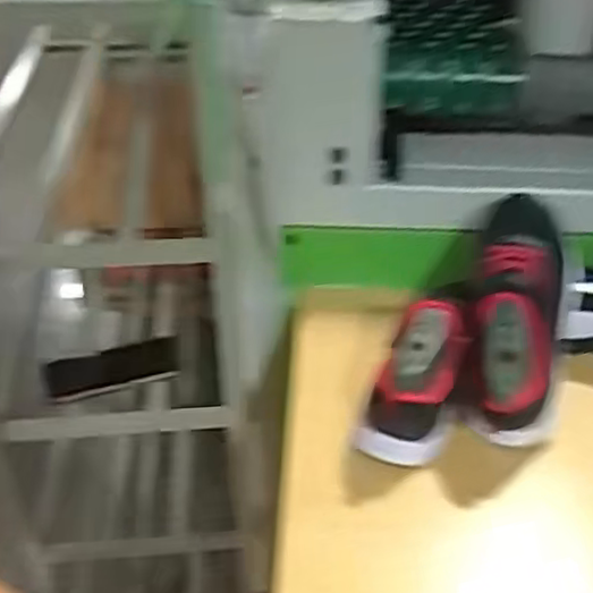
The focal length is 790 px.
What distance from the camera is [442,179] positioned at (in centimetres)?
84.6

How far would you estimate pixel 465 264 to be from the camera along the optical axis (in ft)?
2.816

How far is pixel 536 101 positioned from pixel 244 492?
2.032 feet

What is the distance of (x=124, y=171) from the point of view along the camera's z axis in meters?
1.275

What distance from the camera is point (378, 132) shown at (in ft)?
2.666

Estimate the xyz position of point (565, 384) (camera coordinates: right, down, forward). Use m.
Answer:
(0.256, 0.084, 0.737)

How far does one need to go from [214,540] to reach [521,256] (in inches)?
25.02

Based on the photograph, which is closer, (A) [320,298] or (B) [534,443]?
(B) [534,443]

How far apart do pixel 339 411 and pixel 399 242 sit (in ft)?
0.751

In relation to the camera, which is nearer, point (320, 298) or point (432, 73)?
point (432, 73)

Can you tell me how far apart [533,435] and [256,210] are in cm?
35.7

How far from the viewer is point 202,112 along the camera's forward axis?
76.5 centimetres

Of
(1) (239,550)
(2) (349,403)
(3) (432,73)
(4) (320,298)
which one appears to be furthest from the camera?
(1) (239,550)

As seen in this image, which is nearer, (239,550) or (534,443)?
(534,443)

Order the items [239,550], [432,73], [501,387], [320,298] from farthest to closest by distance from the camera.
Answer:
1. [239,550]
2. [320,298]
3. [432,73]
4. [501,387]

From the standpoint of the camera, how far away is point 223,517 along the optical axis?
3.560 feet

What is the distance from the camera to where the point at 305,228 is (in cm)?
84.7

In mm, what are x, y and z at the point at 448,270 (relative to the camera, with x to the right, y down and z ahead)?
(168, -29, 867)

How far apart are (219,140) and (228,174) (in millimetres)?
34

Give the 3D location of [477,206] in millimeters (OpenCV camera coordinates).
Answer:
(188, -93, 816)

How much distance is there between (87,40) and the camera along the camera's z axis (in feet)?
4.104

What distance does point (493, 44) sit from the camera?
840mm

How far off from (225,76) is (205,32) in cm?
5.4
